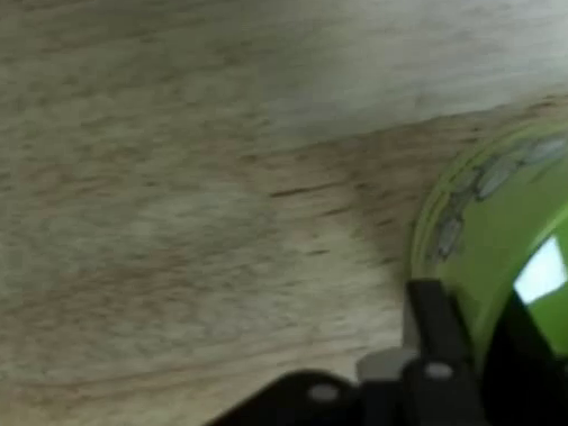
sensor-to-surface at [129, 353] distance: 0.25 m.
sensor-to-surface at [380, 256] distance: 0.24 m.
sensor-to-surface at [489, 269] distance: 0.15 m.
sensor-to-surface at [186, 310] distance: 0.25 m.
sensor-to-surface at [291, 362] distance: 0.25 m.
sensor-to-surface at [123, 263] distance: 0.24 m.
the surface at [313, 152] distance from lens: 0.23 m.
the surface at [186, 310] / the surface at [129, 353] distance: 0.02 m.
